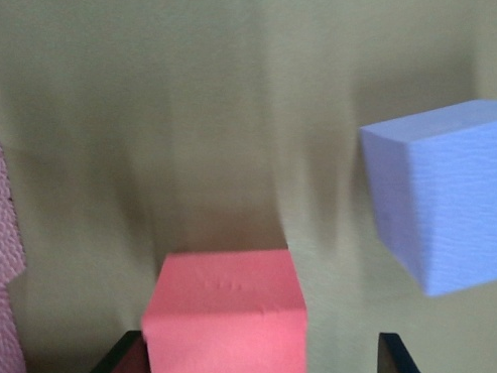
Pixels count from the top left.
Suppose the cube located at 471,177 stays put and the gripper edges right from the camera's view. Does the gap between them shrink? Yes.
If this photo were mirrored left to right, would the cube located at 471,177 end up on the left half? Yes.
